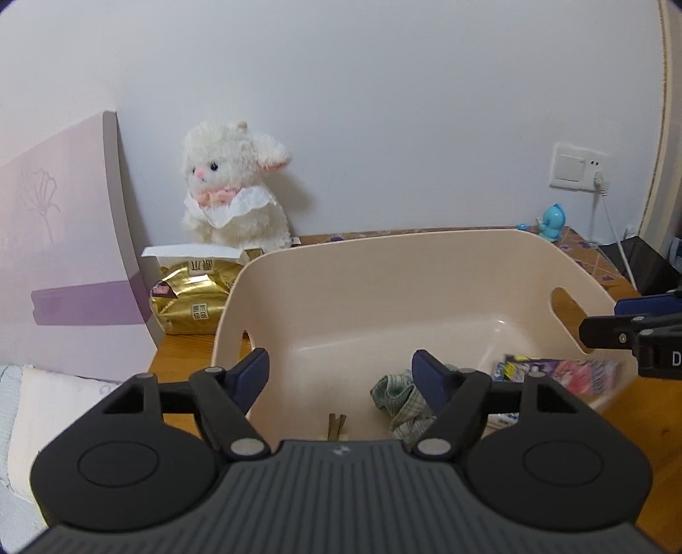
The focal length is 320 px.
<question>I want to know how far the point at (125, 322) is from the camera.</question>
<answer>49.9 cm</answer>
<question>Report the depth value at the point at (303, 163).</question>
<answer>48.6 cm</answer>
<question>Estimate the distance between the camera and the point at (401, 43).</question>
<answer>37.7 cm</answer>
